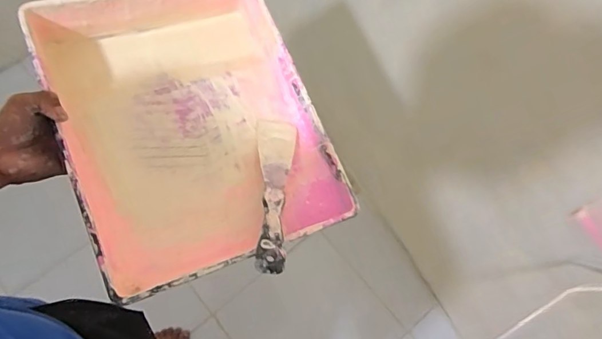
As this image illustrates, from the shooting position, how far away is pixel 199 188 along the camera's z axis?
1.688ft

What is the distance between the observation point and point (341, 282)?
1.350 meters

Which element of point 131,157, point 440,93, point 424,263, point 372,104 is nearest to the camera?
point 131,157

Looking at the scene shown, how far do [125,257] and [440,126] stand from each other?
0.672 meters

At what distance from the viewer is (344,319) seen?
133.3 centimetres

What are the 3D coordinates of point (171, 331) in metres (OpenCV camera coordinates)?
(-0.360, 0.453, 1.255)

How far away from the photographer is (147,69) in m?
0.585

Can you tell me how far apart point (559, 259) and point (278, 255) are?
58.4 cm

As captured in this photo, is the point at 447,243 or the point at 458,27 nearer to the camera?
the point at 458,27

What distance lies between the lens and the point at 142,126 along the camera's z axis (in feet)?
1.720

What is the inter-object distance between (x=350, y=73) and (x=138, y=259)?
29.74 inches

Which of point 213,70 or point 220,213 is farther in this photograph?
point 213,70

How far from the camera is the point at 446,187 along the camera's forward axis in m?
1.000

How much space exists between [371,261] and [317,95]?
52.9cm

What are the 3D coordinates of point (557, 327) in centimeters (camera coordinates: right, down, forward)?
(50.0, 30.8, 87.7)

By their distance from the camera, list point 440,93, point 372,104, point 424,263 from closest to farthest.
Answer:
point 440,93, point 372,104, point 424,263

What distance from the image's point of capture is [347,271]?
53.22 inches

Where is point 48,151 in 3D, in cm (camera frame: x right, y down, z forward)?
(-27.0, -1.9, 48.1)

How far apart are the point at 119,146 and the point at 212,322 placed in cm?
92.8

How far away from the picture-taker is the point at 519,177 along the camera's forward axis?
0.781 meters

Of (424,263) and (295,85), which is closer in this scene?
(295,85)

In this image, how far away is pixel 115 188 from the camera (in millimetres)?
484

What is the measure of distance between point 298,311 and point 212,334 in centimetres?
25.8
